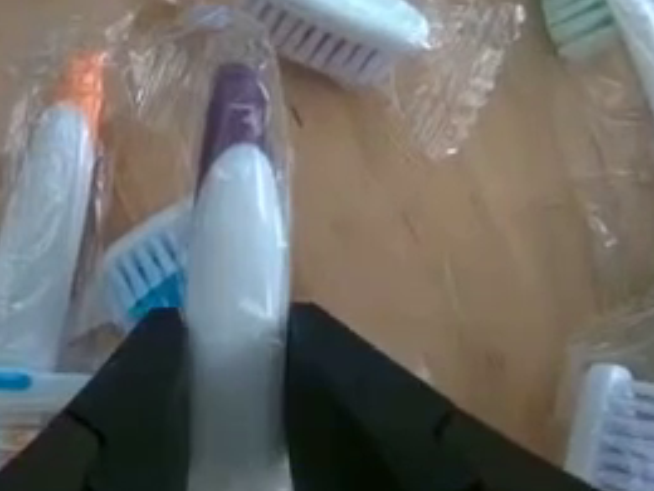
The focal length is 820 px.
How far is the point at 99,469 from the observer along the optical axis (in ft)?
0.202

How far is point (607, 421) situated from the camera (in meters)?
0.128

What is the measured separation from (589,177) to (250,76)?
5.9 centimetres

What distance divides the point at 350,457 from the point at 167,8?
0.292 ft

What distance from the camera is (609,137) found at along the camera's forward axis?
14.3cm

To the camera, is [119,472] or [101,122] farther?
[101,122]

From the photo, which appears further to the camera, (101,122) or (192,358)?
(101,122)

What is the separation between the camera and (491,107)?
143mm

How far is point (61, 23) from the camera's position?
0.134 meters

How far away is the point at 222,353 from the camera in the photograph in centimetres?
9.7

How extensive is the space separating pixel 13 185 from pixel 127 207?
18mm

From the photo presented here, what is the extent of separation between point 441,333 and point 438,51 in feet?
0.156

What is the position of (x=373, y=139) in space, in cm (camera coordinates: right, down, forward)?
(0.7, -1.8, 13.9)

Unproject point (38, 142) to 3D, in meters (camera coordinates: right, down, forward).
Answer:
(-0.043, -0.015, 0.117)

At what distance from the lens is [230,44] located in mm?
132

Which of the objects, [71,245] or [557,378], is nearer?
[71,245]

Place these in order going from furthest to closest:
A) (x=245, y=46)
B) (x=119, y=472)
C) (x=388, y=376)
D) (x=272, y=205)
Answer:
(x=245, y=46) → (x=272, y=205) → (x=388, y=376) → (x=119, y=472)

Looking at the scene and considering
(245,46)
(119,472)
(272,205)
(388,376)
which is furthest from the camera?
(245,46)

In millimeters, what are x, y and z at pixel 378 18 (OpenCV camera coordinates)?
(7, -35, 126)

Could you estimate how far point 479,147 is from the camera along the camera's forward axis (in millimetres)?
141

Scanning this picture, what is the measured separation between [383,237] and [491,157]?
0.023 meters

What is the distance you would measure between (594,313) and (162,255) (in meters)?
0.068

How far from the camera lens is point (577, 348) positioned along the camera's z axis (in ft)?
0.448
